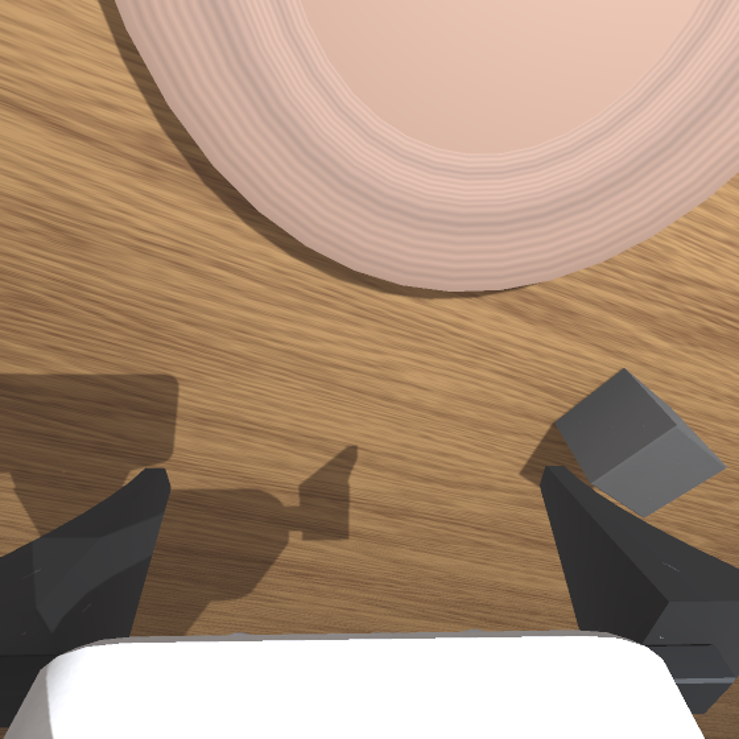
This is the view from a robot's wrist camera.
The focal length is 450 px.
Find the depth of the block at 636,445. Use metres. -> 0.213 metres
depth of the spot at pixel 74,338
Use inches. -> 8.4 inches
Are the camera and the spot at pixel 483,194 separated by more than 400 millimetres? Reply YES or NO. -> NO
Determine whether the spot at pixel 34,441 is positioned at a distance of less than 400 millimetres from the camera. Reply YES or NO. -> YES
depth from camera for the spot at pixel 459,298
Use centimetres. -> 21.2 centimetres
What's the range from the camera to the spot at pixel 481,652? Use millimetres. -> 59 millimetres
